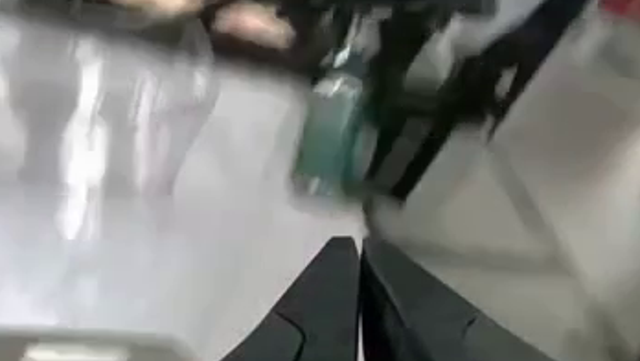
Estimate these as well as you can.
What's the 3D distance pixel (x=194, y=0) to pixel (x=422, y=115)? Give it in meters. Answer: 0.360 meters
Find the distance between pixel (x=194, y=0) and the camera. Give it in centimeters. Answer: 81.2 centimeters
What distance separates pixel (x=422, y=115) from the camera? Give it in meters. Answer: 0.866 meters
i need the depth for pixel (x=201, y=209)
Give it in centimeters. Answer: 55.6 centimeters
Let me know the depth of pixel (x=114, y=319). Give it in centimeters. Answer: 43.9 centimeters
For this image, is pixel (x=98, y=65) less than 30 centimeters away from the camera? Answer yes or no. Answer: no
